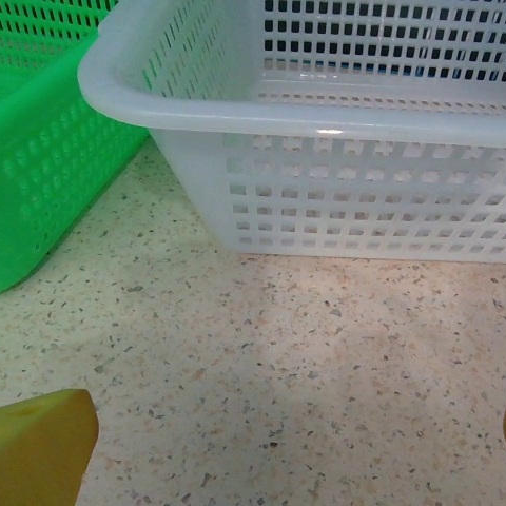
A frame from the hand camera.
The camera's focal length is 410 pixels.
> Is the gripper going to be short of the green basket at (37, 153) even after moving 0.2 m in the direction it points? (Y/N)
N.
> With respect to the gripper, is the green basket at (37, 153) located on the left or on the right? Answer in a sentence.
Relative to the end effector, the green basket at (37, 153) falls on the left.
